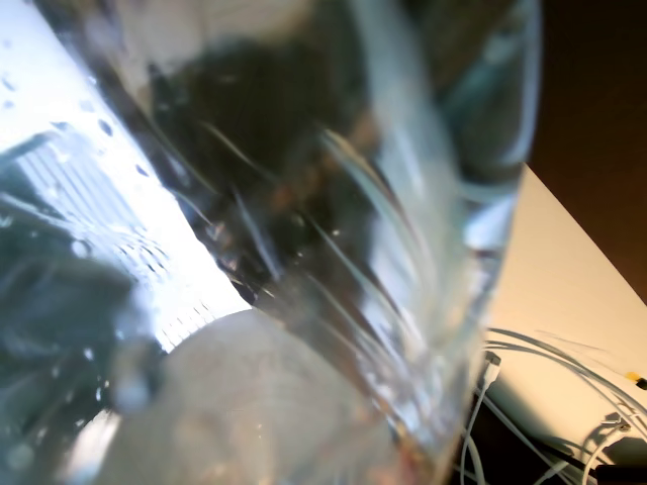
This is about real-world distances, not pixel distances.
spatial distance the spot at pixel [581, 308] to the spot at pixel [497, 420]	15.5 centimeters
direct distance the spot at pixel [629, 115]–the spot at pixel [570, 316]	10.5 centimeters
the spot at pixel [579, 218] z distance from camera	18.4 centimeters
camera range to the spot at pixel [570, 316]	20.7 centimeters
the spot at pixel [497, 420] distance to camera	31.3 centimeters
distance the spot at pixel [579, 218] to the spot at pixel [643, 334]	6.3 centimeters
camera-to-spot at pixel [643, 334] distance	18.2 centimeters
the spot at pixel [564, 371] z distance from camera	23.4 centimeters
